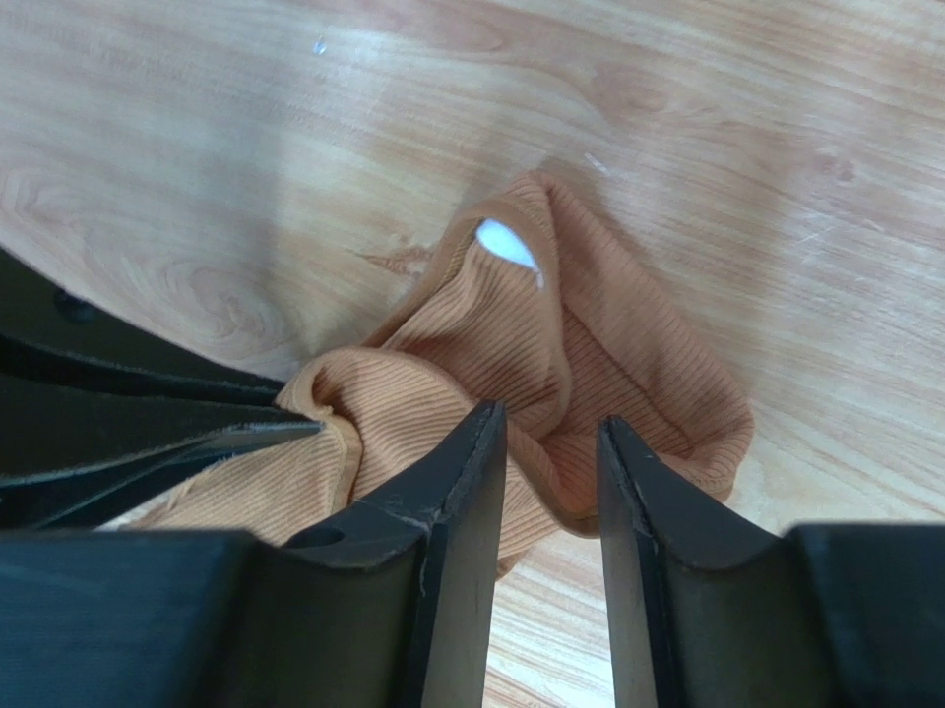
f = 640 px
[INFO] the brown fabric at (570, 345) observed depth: 16.9cm
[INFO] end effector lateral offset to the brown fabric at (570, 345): 0.6cm right
